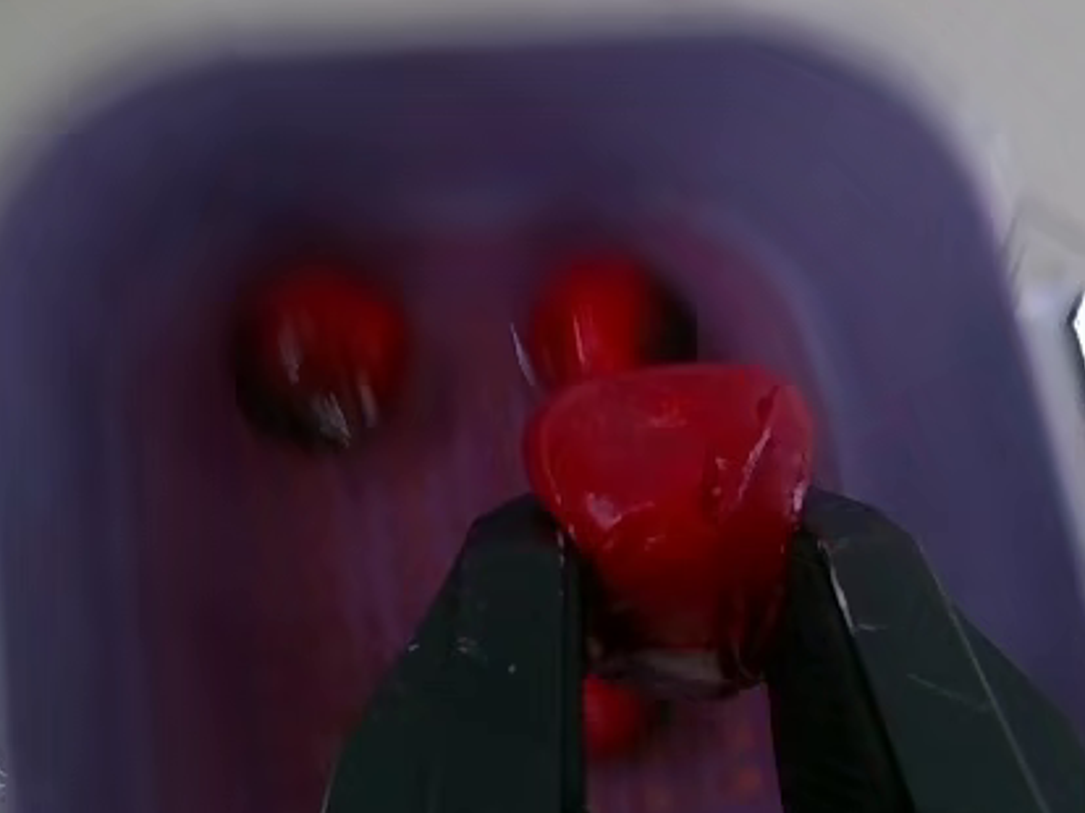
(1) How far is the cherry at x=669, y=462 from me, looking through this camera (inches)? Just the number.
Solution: 3.1
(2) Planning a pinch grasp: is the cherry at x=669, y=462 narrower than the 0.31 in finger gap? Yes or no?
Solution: no
